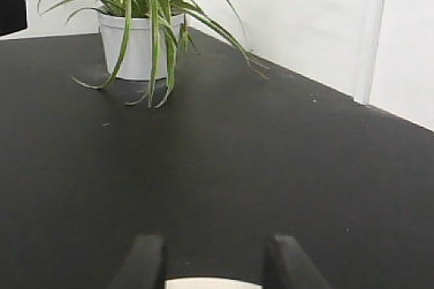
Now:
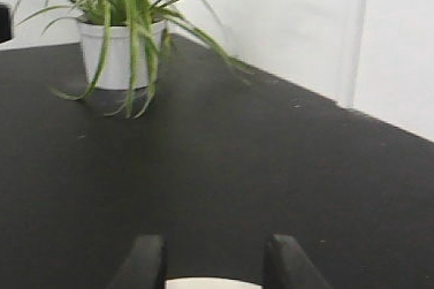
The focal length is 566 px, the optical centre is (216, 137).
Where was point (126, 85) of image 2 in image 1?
[146, 76]
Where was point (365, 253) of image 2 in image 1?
[384, 244]
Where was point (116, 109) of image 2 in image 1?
[137, 99]
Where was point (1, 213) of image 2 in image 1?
[28, 195]
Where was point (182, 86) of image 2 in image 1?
[200, 79]
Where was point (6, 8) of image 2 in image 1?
moved
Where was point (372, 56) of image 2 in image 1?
[391, 53]
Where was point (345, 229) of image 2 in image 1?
[364, 220]
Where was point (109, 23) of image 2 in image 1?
[131, 15]
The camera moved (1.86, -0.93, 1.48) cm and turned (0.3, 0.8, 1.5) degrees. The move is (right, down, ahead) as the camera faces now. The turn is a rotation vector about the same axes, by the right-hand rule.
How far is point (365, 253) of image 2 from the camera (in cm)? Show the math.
In image 1: (384, 244)
Lens distortion: small
Corrected for the turn = (384, 244) rotated by (-0.3, -0.8, -1.5) degrees = (378, 242)
Shift in x = 378 − 365 = 13 px
Pixels from centre = 378 − 216 = 162 px
Depth = (focal length × move right − pixels from centre × move ahead) / shift = (566 × 1.86 − 162 × 1.48) / 13 = (1052.76 − 239.76) / 13 = 813 / 13 = 62.5 cm
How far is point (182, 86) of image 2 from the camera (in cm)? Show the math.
In image 1: (200, 79)
Lens distortion: small
Corrected for the turn = (200, 79) rotated by (-0.3, -0.8, -1.5) degrees = (191, 83)
Shift in x = 191 − 182 = 9 px, too small to triangulate
Depth by eye ≈ 116.4 cm
